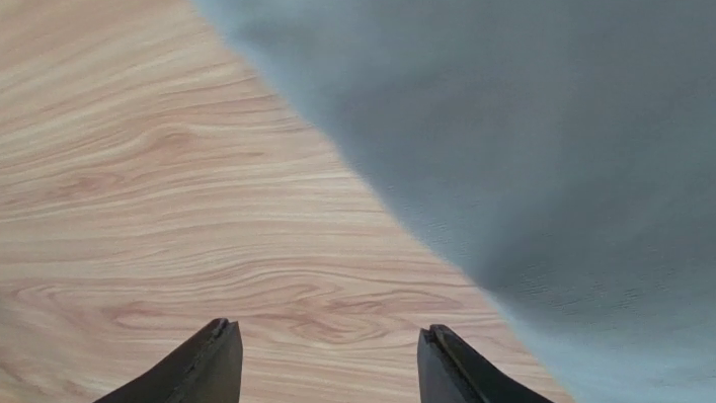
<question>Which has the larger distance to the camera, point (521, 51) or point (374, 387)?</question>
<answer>point (374, 387)</answer>
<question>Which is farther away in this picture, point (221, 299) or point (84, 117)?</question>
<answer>point (221, 299)</answer>
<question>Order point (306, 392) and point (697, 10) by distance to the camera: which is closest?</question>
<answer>point (697, 10)</answer>
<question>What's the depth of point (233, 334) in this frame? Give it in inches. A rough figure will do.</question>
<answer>5</answer>
